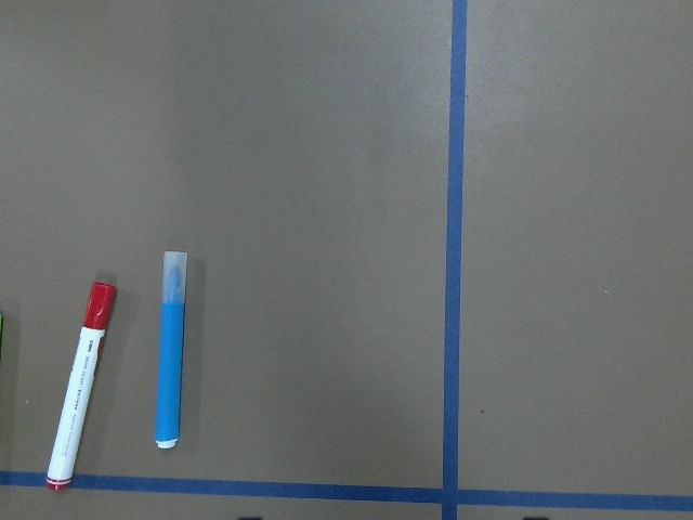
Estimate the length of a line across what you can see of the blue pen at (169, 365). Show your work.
Actual size ≈ 13.3 cm
Opposite edges: (166, 448), (175, 251)
Apparent size = √((175 - 166)² + (448 - 251)²) = 197 px
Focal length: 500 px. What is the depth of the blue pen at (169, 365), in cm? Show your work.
Distance = focal length · actual size / apparent size = 500 · 13.3 / 197 = 33.8 cm
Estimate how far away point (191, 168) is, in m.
0.355
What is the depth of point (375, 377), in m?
0.340
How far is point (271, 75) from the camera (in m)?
0.354
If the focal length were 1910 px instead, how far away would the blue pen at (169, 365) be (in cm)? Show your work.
Distance = focal length · actual size / apparent size = 1910 · 13.3 / 197 = 128.9 cm
